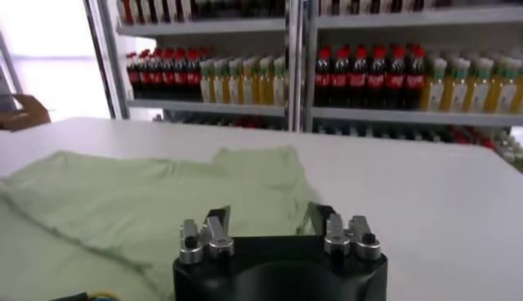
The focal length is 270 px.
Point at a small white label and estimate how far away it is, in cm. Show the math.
Position in the image: (460, 87)
Edge pixels: (455, 110), (461, 83)
Size in the image = √((461 − 455)² + (110 − 83)²) = 28 px
True size ≈ 10.1 cm
Depth = focal length × true size / size in the image = 270 × 10.1 / 28 = 97.4 cm
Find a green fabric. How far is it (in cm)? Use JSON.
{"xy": [115, 205], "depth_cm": 41.3}
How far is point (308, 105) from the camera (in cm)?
117.1
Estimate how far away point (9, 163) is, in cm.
57.9
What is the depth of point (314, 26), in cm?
106.0
